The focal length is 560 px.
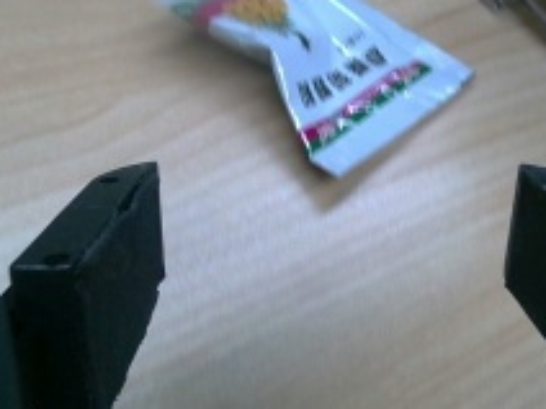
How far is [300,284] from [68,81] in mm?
89

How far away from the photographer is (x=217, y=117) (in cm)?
16.2

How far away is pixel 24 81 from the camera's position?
0.160 meters

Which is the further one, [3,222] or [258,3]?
[258,3]

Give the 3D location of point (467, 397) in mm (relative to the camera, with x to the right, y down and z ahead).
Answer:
(45, 44, 130)

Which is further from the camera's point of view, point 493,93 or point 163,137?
point 493,93

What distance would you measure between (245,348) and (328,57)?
8.9 cm

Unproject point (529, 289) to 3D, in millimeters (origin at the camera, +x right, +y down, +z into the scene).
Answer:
(43, 14, 93)

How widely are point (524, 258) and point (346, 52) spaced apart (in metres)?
0.096

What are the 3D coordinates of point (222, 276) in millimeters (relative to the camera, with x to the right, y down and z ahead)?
(-12, 17, 138)

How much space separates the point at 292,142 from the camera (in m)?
0.160

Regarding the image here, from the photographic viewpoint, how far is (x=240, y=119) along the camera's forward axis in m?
0.162

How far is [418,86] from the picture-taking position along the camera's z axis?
17.4 centimetres

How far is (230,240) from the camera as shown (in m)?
0.143

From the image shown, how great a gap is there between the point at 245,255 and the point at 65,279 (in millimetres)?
78

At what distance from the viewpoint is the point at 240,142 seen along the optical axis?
0.158m

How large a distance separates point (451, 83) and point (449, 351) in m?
0.087

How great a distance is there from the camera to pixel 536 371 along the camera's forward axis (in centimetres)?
13.5

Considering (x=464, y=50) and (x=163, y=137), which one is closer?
(x=163, y=137)

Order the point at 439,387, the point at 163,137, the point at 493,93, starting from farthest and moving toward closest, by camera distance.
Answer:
the point at 493,93
the point at 163,137
the point at 439,387

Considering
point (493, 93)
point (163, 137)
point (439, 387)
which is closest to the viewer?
point (439, 387)

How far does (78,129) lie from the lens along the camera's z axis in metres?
0.154

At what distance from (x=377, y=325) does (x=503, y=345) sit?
0.031 meters
